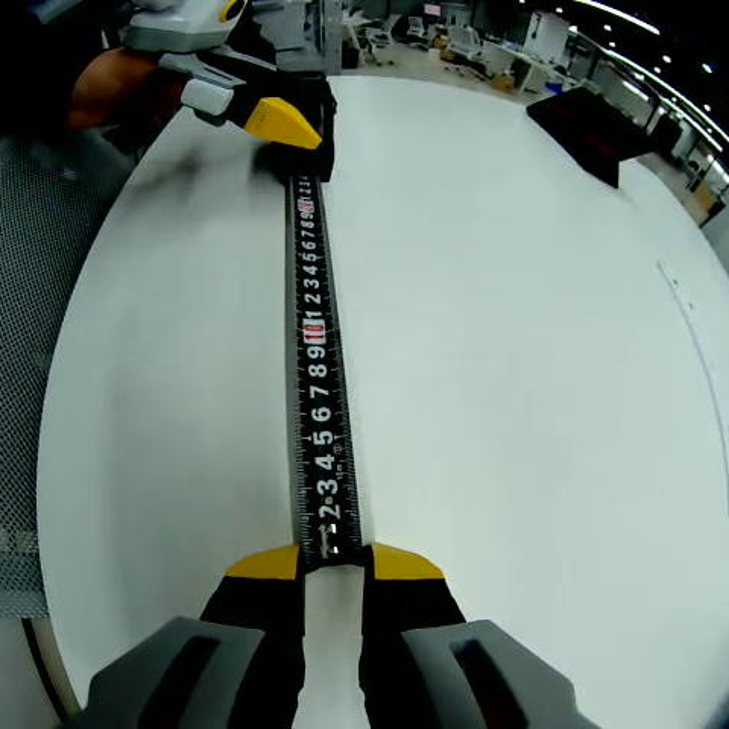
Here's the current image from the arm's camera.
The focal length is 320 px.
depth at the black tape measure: 110 mm
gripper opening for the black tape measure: 22 mm
